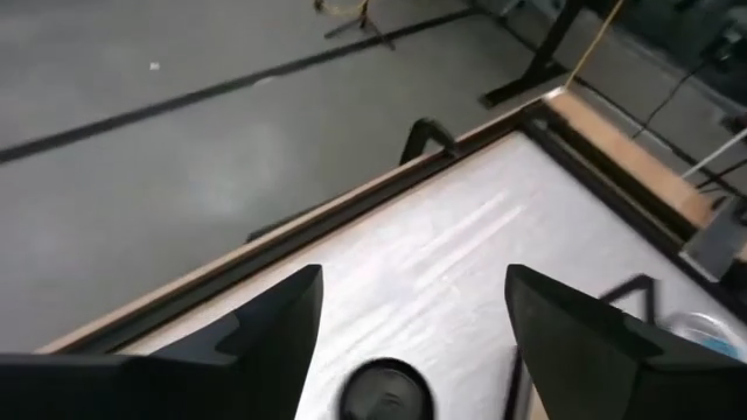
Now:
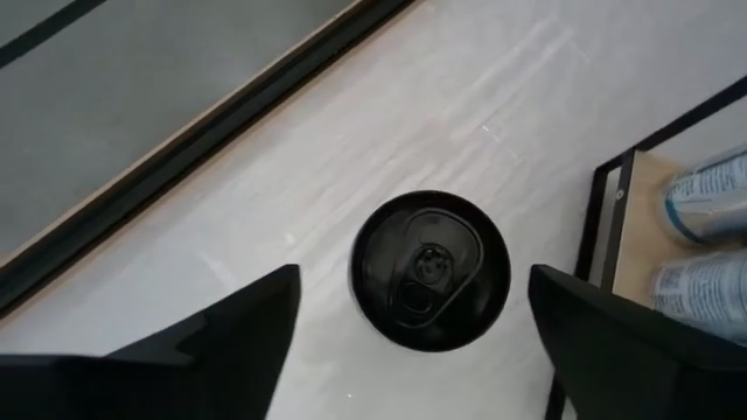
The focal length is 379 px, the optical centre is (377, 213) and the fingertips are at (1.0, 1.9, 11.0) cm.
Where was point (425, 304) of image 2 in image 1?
out of view
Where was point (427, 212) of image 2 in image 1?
[389, 372]
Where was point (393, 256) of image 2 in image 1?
[366, 401]
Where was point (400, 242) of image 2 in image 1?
[371, 391]
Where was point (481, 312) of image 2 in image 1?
out of view
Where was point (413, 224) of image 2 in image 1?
[380, 379]
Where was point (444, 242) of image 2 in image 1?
[398, 393]
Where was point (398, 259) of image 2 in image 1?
[368, 404]
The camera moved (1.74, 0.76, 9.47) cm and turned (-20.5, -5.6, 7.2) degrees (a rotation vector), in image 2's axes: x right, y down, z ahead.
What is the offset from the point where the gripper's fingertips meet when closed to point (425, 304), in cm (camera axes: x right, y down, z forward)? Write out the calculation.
Match in image 1: out of view, so can't triangulate
Depth: about 12.4 cm
Right of the camera = (x - centre x) * depth / focal length = (425 - 377) * 12.4 / 379 = 1.6 cm
Down from the camera = (y - centre y) * depth / focal length = (304 - 213) * 12.4 / 379 = 3.0 cm
Offset = (right, down, depth) - fingertips = (1.6, 3.0, 12.4) - (1.0, 1.9, 11.0) = (0.6, 1.1, 1.4) cm
Is that point where the fingertips would close? maybe
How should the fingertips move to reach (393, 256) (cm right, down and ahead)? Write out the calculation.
Match in image 1: (366, 401)
Lens distortion: small
With the camera's turn undone = (366, 401) rotated by (20.5, 5.6, -7.2) degrees = (416, 250)
Shift in x = 416 - 393 = 23 px
Pixels from centre = 416 - 377 = 39 px
Depth = (focal length * move right - pixels from centre * move ahead) / shift = (379 * 1.74 - 39 * 9.47) / 23 = (659.46 - 369.33) / 23 = 290.13 / 23 = 12.6 cm
Right of the camera = (x - centre x) * depth / focal length = (393 - 377) * 12.6 / 379 = 0.5 cm
Down from the camera = (y - centre y) * depth / focal length = (256 - 213) * 12.6 / 379 = 1.4 cm
Offset = (right, down, depth) - fingertips = (0.5, 1.4, 12.6) - (1.0, 1.9, 11.0) = (-0.5, -0.5, 1.6) cm
Is that point where the fingertips would close? no
